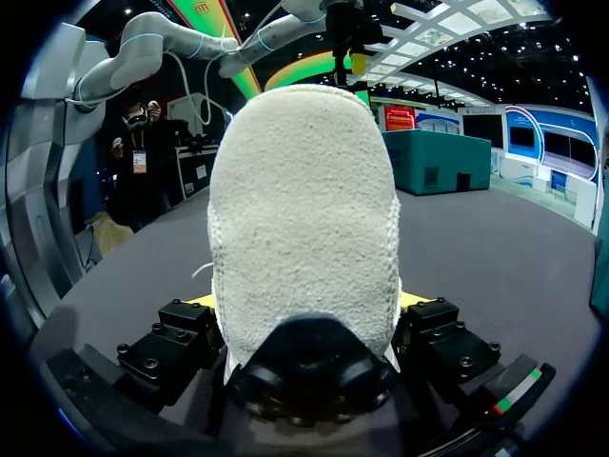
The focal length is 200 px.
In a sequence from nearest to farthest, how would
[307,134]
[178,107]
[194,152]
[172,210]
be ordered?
[307,134] < [172,210] < [194,152] < [178,107]

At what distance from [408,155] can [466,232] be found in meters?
0.240

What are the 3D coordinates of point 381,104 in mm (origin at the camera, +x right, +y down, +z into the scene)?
(2789, -4426, 6551)

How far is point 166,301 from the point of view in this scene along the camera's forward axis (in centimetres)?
13.9

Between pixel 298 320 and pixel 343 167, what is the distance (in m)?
0.048

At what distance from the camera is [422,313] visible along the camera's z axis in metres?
0.065

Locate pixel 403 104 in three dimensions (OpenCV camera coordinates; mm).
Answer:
(3679, -4436, 6284)

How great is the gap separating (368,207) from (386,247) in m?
0.014

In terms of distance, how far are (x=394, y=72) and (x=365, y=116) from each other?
27.361 ft

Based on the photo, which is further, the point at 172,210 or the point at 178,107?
the point at 178,107

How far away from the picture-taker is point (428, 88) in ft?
18.145

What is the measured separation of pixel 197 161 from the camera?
205.0 centimetres

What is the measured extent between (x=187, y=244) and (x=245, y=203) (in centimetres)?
25.5

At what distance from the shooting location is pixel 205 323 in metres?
0.068

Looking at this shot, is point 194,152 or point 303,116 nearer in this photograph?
point 303,116

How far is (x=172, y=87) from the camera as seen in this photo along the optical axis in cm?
367.0

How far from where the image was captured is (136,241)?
275mm

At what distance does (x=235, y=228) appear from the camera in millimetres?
60

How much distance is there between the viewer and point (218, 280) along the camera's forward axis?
0.203 feet

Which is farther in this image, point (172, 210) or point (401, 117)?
point (401, 117)

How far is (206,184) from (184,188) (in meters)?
0.499

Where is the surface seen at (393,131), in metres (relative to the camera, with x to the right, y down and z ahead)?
(0.206, -0.212, 0.429)

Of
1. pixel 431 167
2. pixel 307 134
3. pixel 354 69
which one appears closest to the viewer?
pixel 307 134
